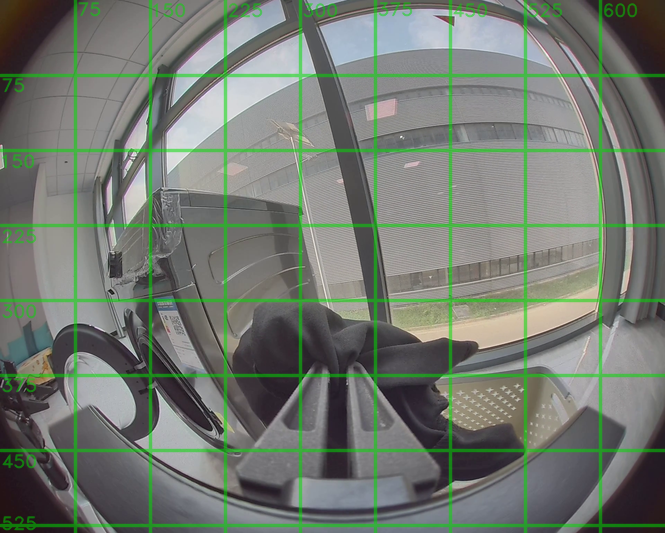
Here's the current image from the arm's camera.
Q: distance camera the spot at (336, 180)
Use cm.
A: roughly 70.4 centimetres
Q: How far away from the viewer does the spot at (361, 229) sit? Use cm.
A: roughly 60.6 centimetres
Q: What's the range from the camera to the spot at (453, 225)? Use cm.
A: roughly 57.6 centimetres
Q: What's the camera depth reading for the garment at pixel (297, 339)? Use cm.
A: roughly 8.1 centimetres
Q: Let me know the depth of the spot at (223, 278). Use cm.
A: roughly 23.5 centimetres
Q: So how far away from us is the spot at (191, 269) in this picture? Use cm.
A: roughly 18.9 centimetres
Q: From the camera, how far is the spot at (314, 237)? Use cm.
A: roughly 75.3 centimetres
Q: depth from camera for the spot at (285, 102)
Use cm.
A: roughly 70.7 centimetres
